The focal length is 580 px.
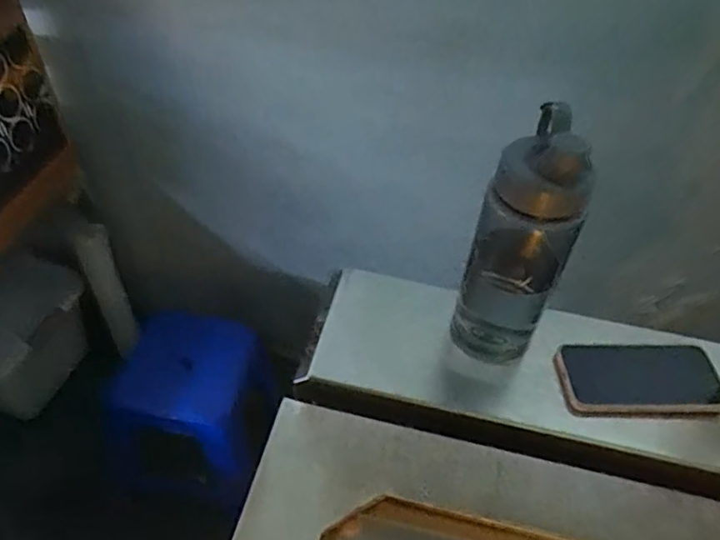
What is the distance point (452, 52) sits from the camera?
3.381ft

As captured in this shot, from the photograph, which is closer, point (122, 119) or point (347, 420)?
point (347, 420)

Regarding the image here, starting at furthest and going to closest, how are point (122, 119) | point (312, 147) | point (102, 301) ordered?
point (102, 301), point (312, 147), point (122, 119)

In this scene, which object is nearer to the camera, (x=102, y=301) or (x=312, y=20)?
(x=312, y=20)

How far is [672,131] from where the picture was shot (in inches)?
43.79

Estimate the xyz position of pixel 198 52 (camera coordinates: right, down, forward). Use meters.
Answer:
(-0.304, -0.409, 1.092)

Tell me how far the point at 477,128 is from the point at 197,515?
3.715 ft

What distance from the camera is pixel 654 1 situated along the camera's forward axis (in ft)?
3.063

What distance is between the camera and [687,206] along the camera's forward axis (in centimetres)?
120.8

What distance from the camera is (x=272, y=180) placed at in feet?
4.706

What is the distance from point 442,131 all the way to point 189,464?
1029mm

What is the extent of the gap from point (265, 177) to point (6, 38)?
0.594 m

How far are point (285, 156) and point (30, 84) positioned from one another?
1.742 ft

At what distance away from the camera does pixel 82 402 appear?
61.02 inches

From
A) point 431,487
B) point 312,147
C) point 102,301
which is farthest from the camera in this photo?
point 102,301

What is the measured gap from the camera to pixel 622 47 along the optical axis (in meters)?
0.999

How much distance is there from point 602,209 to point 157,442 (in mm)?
1216

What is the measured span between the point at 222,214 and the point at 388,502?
108.9cm

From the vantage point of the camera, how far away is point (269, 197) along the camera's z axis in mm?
1468

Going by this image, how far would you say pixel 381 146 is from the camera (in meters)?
1.262

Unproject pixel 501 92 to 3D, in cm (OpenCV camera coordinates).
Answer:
(26.6, -33.5, 109.2)

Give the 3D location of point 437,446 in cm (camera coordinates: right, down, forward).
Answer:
(7.5, 17.2, 56.6)
